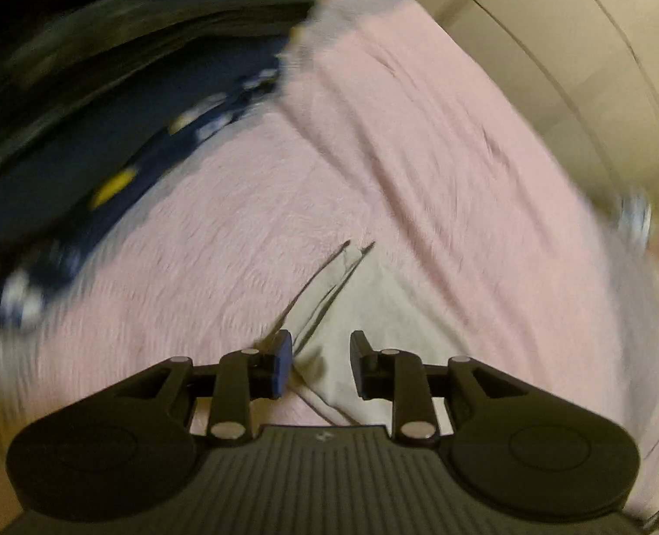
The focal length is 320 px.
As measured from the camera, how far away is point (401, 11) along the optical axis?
582 mm

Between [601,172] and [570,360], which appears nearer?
[570,360]

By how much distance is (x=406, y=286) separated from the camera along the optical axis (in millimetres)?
263

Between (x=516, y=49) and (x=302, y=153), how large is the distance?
68.95 inches

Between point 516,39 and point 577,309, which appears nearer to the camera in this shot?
point 577,309

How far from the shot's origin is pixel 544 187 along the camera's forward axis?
63.0cm

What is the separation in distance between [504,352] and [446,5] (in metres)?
1.760

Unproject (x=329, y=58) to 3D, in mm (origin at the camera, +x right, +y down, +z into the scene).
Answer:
(-1, -264, 345)

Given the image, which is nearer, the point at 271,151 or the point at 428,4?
the point at 271,151

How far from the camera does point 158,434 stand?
0.180ft

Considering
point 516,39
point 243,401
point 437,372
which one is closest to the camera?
point 243,401

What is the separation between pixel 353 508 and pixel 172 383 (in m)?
0.060

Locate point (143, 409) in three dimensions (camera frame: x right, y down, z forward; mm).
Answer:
(-44, 34, 62)

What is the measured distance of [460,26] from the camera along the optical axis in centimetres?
125.1

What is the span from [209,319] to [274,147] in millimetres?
158

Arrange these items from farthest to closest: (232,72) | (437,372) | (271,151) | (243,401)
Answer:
(271,151)
(232,72)
(437,372)
(243,401)

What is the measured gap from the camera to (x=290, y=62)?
0.992ft

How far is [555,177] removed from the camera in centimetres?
75.5

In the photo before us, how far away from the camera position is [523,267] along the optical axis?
0.408 m

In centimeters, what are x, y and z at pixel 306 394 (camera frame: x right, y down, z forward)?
(-1.3, 6.9, 16.5)

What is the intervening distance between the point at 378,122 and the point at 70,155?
0.323 m

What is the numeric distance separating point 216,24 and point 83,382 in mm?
181

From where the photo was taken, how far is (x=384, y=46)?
0.448 meters
